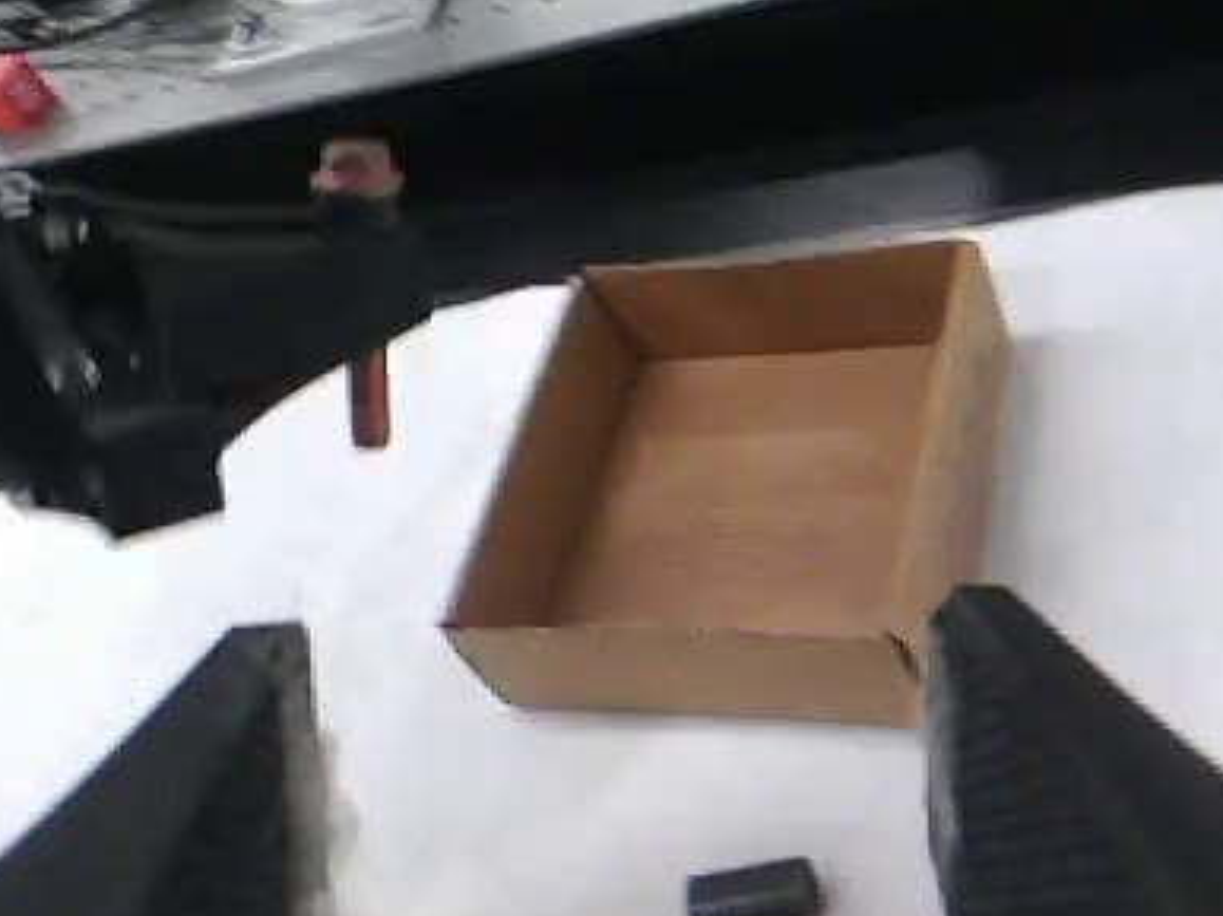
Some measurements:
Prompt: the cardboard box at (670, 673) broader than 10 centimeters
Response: Yes

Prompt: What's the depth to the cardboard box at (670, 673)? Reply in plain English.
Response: The distance between the lens and the cardboard box at (670, 673) is 48 centimeters.

